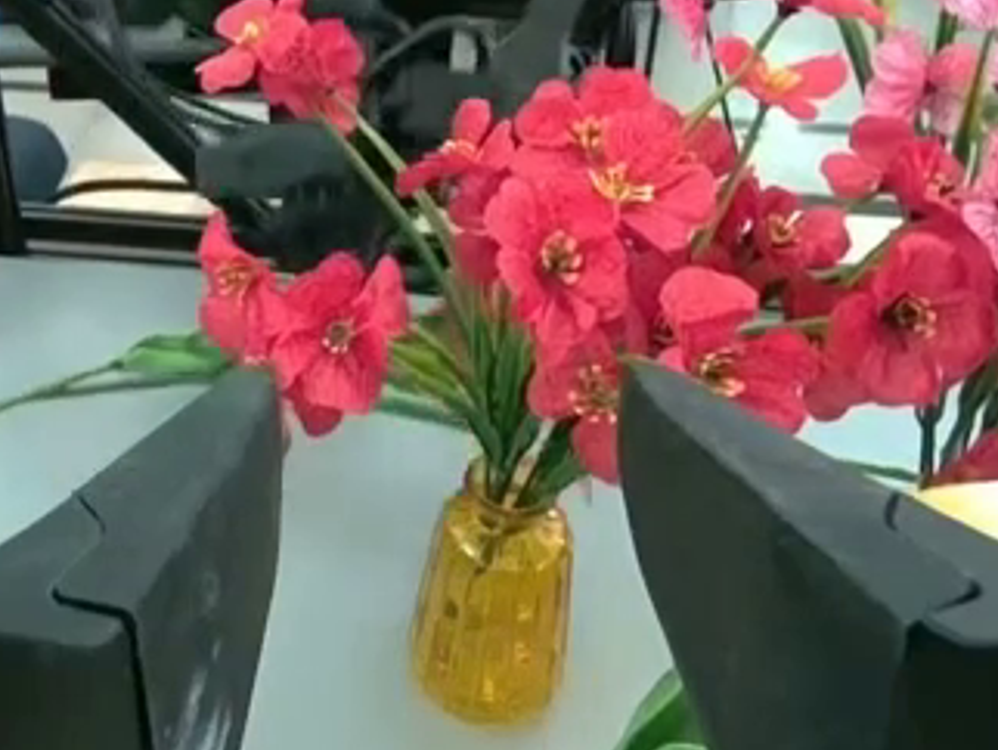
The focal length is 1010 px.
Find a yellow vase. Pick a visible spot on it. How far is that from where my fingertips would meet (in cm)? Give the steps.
Where the fingertips would meet: pixel (453, 411), depth ≈ 10.9 cm
Yellow vase: pixel (491, 612), depth ≈ 39.2 cm
Forward = object depth - fingertip depth = 39.2 - 10.9 = 28.3 cm
Right of the fingertips ≈ 4.2 cm
Down from the fingertips ≈ 12.7 cm
Distance = sqrt(forward^2 + right^2 + down^2) = sqrt(28.3^2 + 4.2^2 + 12.7^2) = 31.3 cm
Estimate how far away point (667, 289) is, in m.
0.198
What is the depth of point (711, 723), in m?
0.084
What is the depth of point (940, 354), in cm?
20.3
